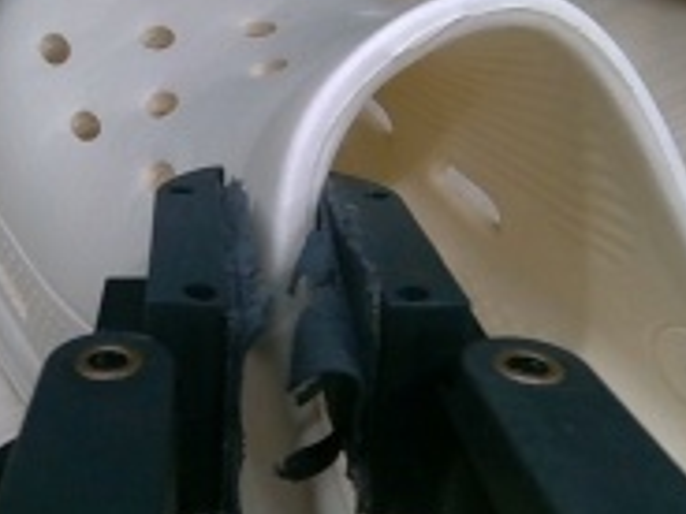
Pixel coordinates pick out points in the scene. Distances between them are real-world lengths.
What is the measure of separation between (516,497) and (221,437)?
0.03m

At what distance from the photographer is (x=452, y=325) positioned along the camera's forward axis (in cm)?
7.7

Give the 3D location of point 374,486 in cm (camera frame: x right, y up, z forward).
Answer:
(0.3, -2.2, 8.1)

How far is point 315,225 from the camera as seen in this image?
93mm

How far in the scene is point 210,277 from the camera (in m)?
0.08

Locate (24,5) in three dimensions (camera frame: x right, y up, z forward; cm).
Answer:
(-6.8, 5.4, 16.1)

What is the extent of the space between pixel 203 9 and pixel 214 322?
10.3 cm

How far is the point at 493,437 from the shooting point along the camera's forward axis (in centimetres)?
6.8

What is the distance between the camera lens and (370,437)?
0.262ft

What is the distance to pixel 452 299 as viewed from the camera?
0.08 m

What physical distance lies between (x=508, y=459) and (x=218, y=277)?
0.103 feet

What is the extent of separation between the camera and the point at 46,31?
15.7cm

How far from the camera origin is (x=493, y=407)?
6.9 cm

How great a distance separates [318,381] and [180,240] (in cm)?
2.1

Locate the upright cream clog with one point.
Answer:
[199,72]
